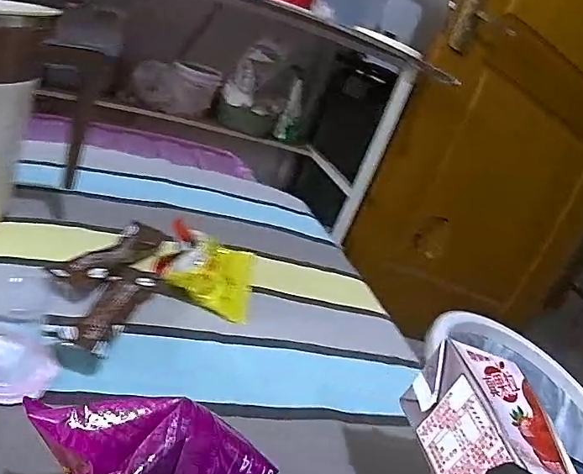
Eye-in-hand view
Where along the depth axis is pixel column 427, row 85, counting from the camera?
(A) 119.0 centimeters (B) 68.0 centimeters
(A)
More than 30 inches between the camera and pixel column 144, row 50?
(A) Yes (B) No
(A)
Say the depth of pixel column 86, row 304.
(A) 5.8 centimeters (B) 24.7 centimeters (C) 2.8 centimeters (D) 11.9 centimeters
(B)
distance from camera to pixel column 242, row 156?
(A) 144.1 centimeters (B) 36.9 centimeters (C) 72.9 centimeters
(A)
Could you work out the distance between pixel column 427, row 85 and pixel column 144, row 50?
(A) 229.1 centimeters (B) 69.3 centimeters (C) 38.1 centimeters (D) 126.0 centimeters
(B)
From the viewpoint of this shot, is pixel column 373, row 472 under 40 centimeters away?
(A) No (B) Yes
(B)
